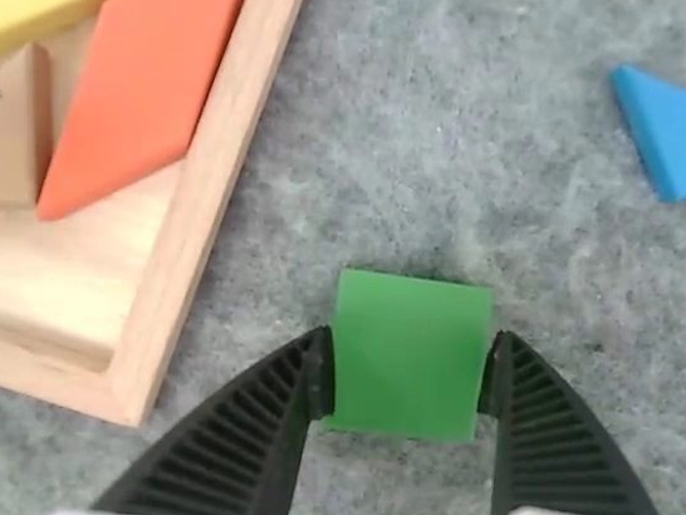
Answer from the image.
(1) distance from the tray at (214, 168) to the table at (491, 106)? A rough figure will do. Use a full sentence.
Solution: The straight-line distance between the tray at (214, 168) and the table at (491, 106) is 7 centimetres.
(2) Can you tell how far the green square at (411, 333) is from the camera? A rough figure will do. Use a full sentence.
Solution: Along the camera's viewing axis, the green square at (411, 333) is 13 centimetres out.
(3) What's the distance to the table at (491, 106) from the camera position? A rough figure will do. Use a full sentence.
Solution: From where the picture was taken, the table at (491, 106) is about 14 centimetres away.
(4) What is the distance between the camera and the tray at (214, 168)? A rough figure will do. Use a full sentence.
Solution: The depth of the tray at (214, 168) is 13 centimetres.
(5) Could you figure out which of the point at (261, 114) and the point at (260, 392) is farther away? Use a full sentence.
Solution: Ranking the point at (261, 114) and the point at (260, 392) by depth, the farther comes out as the point at (261, 114).
(6) what is distance of the point at (91, 45) to the camera
A rough figure will do. Use a full sentence.
Solution: The point at (91, 45) has a depth from the camera of 13 centimetres.
(7) Need depth of the point at (466, 393) from the camera. A rough figure will do. Use a full sentence.
Solution: The point at (466, 393) appears at a camera distance of 13 centimetres.
(8) distance from camera to the point at (70, 477)? A rough figure will do. Use a full sentence.
Solution: Relative to the camera, the point at (70, 477) sits at a depth of 14 centimetres.
